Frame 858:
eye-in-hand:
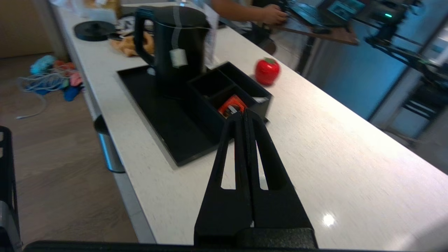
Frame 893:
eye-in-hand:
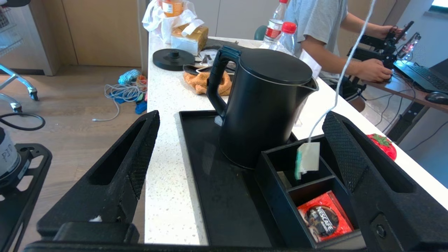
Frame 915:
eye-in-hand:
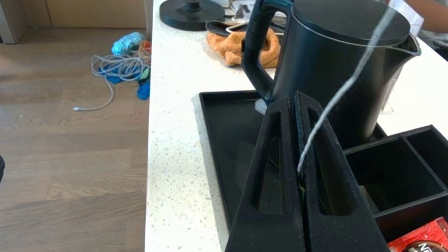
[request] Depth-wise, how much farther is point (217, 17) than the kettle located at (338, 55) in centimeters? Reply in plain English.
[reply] The gap is 42.0 centimeters.
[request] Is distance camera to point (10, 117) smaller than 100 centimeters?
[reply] No.
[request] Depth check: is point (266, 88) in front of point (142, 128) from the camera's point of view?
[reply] Yes.
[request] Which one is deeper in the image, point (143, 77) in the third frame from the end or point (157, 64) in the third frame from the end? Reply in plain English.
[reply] Point (143, 77) in the third frame from the end is the farther one.
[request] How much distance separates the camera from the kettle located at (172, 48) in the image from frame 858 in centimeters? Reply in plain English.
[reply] The camera is 49.2 centimeters from the kettle located at (172, 48) in the image from frame 858.
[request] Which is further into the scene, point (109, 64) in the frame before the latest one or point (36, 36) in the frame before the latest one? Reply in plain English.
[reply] Point (109, 64) in the frame before the latest one lies farther out.
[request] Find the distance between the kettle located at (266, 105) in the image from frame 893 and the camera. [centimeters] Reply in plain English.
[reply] Looks like 35.2 centimeters.
